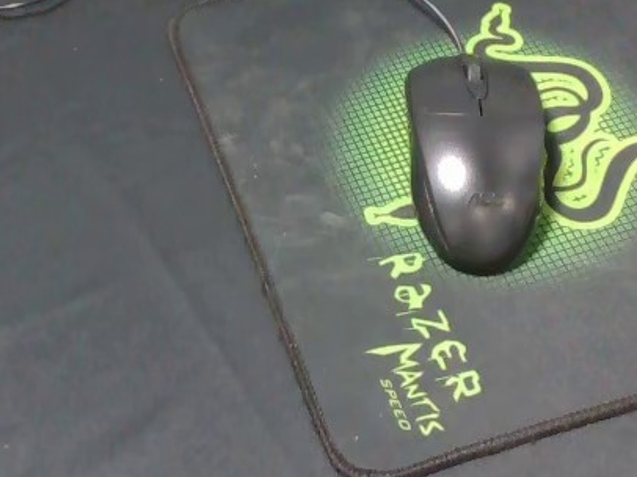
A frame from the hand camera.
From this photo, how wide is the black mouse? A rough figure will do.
53 millimeters
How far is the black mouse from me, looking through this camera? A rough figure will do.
402 millimeters
